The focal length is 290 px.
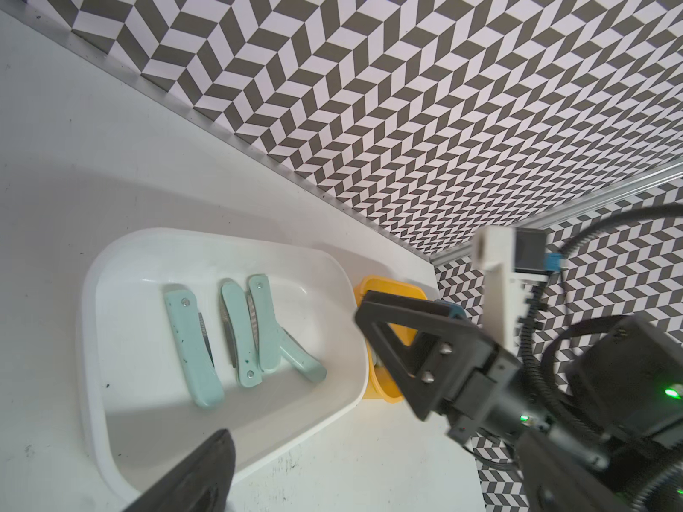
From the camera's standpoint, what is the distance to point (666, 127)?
48.8 centimetres

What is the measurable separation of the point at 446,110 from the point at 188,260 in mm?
381

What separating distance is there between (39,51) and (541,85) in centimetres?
54.1

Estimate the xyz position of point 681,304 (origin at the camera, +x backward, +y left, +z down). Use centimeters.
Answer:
(-55.5, -71.9, 9.5)

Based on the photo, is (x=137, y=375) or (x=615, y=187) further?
(x=615, y=187)

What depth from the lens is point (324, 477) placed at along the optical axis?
0.330 meters

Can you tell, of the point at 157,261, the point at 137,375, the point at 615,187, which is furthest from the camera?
the point at 615,187

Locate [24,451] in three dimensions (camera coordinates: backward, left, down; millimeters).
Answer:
(-176, 186, 108)

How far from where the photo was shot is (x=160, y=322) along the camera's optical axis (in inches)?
9.99

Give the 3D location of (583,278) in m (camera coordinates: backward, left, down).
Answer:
(-0.673, -0.601, 0.051)

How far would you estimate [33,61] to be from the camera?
254 mm

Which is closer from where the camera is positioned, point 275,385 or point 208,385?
point 208,385

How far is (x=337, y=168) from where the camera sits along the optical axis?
49.3 centimetres

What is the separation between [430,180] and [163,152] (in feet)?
1.423

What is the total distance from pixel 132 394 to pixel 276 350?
135mm

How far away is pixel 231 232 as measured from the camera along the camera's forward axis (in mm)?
340

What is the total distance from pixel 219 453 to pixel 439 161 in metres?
0.518

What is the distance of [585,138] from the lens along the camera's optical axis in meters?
0.493

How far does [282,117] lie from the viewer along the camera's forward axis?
391mm

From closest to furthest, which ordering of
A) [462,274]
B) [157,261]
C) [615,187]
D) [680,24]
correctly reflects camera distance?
[157,261]
[680,24]
[615,187]
[462,274]

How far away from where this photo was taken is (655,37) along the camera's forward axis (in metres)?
0.342

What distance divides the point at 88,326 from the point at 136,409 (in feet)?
0.276

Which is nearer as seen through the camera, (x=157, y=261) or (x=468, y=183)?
(x=157, y=261)
